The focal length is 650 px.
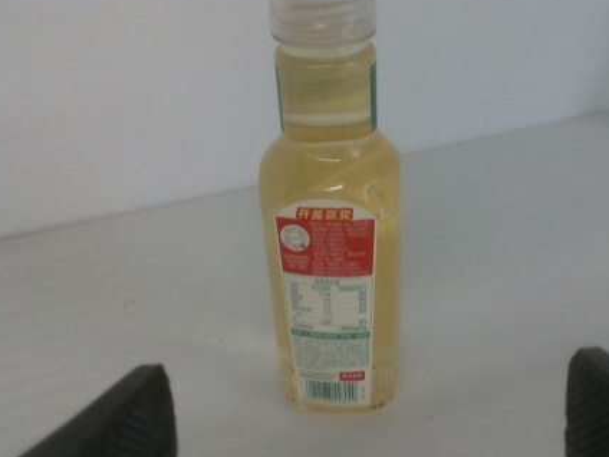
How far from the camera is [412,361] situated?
0.374 metres

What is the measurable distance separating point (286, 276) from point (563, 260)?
24.9 cm

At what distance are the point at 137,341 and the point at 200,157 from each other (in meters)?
0.178

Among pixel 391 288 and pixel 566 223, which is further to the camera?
pixel 566 223

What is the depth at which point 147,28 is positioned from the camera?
18.58 inches

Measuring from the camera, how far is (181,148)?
20.59 inches

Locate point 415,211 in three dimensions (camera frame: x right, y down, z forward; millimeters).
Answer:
(89, -13, 514)

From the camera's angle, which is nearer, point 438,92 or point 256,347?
point 256,347

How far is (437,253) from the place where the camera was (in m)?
0.465

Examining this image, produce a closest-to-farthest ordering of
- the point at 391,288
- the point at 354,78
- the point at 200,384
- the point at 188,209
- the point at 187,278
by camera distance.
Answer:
the point at 354,78 < the point at 391,288 < the point at 200,384 < the point at 187,278 < the point at 188,209

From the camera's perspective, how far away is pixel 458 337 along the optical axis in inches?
15.34

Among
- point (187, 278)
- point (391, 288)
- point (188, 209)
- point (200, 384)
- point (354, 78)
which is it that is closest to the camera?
point (354, 78)

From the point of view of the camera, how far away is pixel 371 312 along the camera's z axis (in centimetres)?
29.5

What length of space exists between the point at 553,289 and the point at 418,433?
0.514ft

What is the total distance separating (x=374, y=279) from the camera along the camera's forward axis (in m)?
0.285

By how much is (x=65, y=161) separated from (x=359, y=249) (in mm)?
307

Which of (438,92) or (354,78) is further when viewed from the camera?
(438,92)

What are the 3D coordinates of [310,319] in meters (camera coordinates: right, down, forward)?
(0.003, 0.042, 0.300)

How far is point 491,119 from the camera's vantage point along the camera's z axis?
0.601 meters

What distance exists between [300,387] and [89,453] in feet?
0.810

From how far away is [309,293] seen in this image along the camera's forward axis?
11.47 inches

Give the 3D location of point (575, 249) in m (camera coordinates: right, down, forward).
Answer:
(0.196, 0.015, 0.460)

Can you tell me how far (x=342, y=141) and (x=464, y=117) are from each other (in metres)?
0.357
